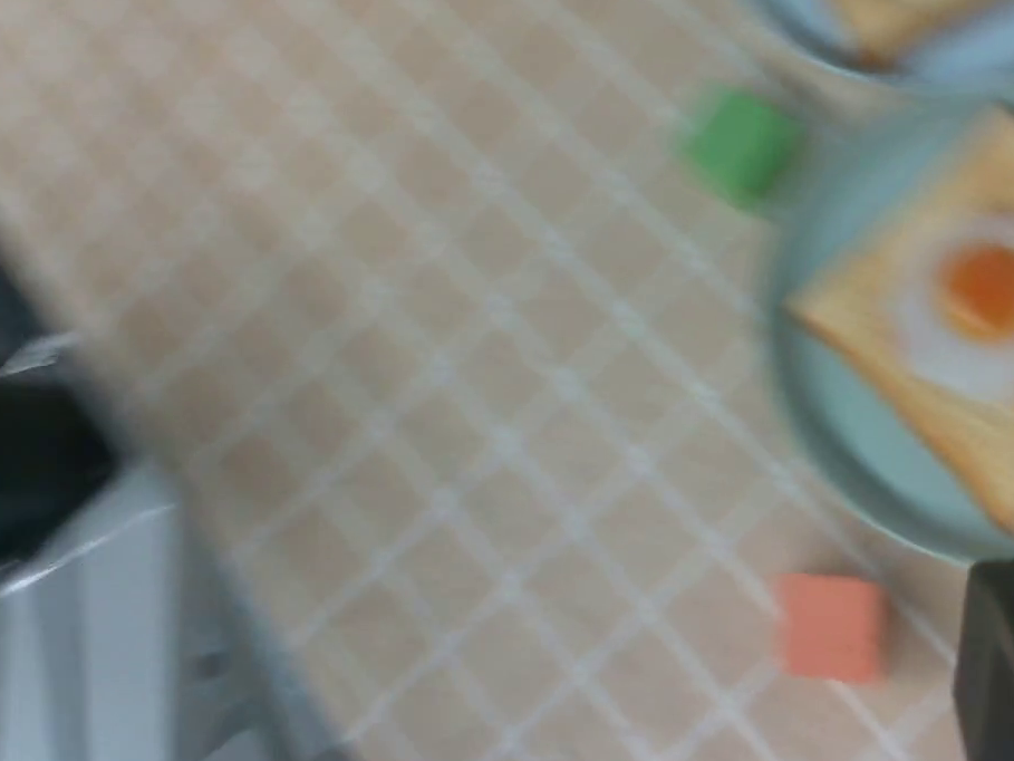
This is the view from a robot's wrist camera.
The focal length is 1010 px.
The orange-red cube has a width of 4 cm.
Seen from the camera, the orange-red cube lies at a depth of 37 cm.
